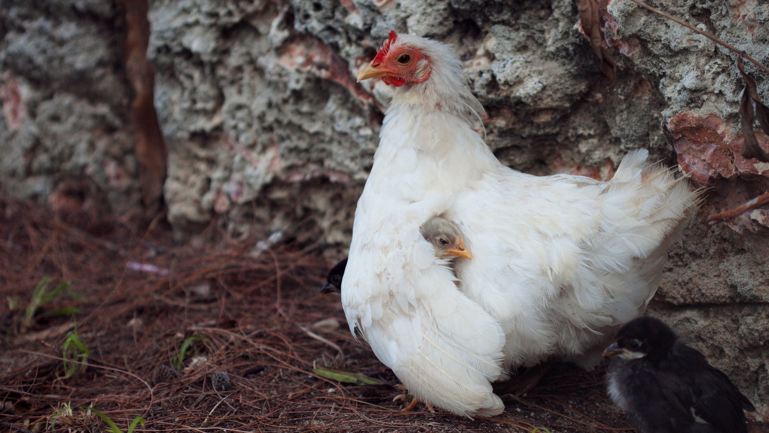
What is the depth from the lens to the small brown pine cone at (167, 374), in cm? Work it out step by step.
Opposite edges: (151, 381), (180, 371)
Physical span parallel to the image plane ≈ 17.0 cm
Apparent span = √((180 - 151)² + (381 - 371)²) = 31 px
Focal length ≈ 540 px
Depth = focal length · physical span / apparent span = 540 · 17.0 / 31 = 296.1 cm
